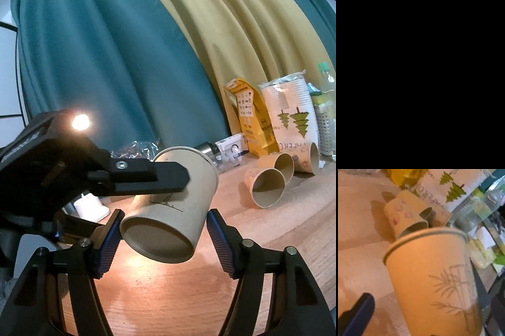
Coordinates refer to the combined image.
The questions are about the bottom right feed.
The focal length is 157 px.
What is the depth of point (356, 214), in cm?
28.0
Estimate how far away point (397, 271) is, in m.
0.102
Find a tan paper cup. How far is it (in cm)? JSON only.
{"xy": [432, 282], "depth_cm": 9.2}
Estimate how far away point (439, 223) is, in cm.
40.5
